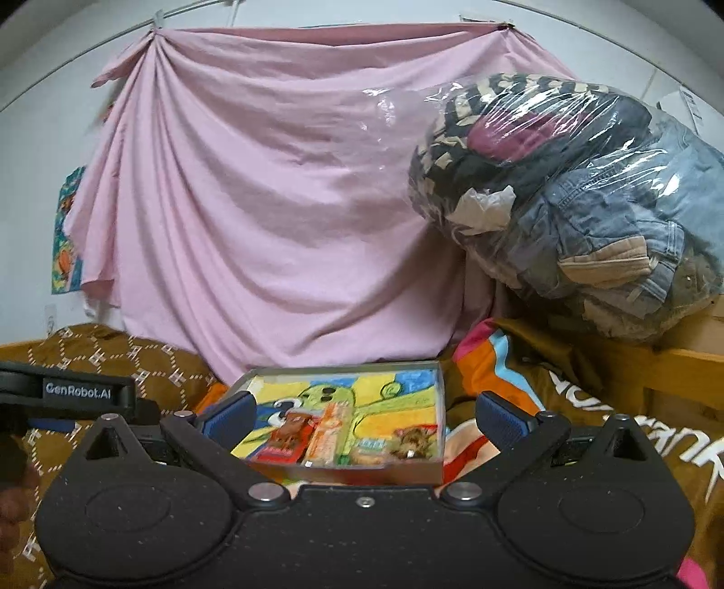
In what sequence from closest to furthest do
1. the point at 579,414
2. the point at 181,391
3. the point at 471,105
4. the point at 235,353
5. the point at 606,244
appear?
1. the point at 606,244
2. the point at 579,414
3. the point at 471,105
4. the point at 181,391
5. the point at 235,353

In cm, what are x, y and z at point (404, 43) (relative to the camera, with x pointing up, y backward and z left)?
(68.8, -66.3, -9.7)

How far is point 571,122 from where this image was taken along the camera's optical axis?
0.34 metres

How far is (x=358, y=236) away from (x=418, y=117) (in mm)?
274

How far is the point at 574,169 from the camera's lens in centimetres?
33.6

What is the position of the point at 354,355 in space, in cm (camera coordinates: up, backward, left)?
(-8.0, -62.9, 2.3)

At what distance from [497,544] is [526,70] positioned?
104.4 cm

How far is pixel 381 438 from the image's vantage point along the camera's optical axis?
392mm

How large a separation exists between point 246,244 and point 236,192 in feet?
0.39

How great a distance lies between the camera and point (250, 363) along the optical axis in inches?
24.70

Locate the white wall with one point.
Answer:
(36, 136)

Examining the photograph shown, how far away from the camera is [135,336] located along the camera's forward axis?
55.4cm

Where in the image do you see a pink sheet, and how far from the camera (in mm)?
[272, 204], 654 mm

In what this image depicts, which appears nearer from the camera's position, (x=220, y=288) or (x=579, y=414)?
(x=579, y=414)

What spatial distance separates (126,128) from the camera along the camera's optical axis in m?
0.63

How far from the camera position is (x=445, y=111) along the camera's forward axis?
1.408 ft

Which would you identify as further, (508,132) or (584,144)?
(508,132)

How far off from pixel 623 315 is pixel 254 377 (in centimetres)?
61.5

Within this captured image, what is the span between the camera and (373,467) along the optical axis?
0.34 m
